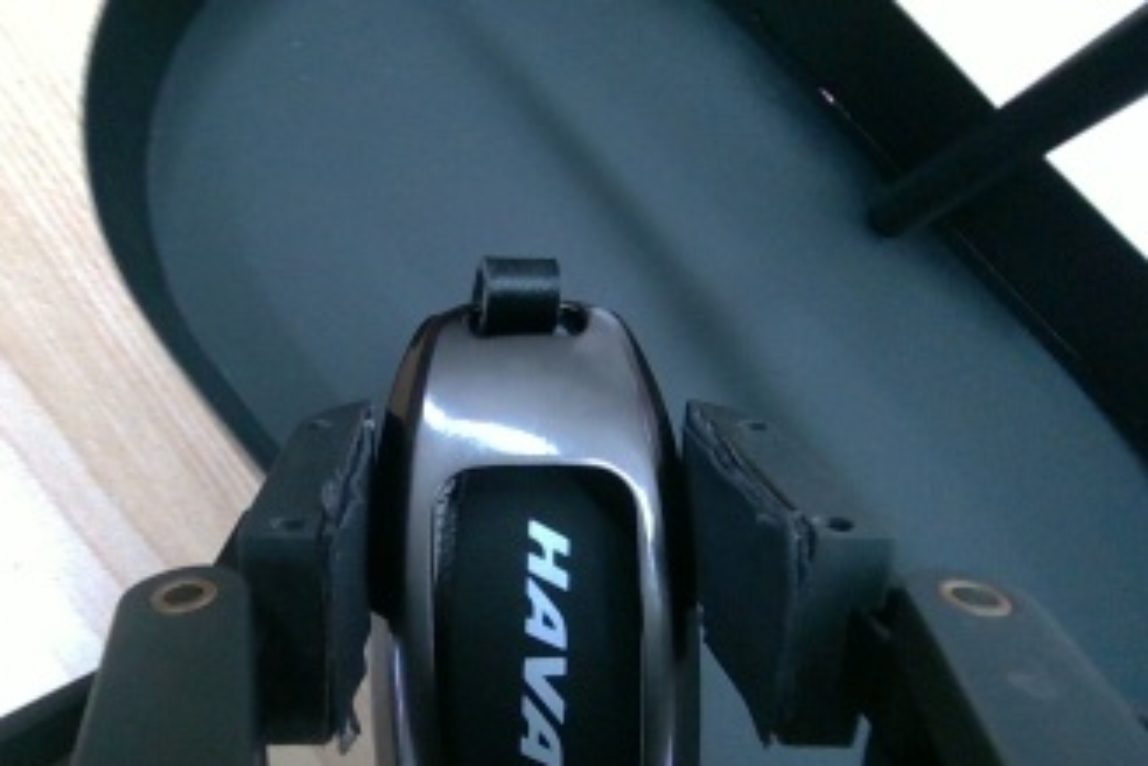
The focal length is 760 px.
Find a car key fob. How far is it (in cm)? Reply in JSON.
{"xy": [533, 596], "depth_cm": 8.7}
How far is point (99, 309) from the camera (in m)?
0.173
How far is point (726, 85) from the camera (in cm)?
18.1
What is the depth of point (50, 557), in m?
0.167
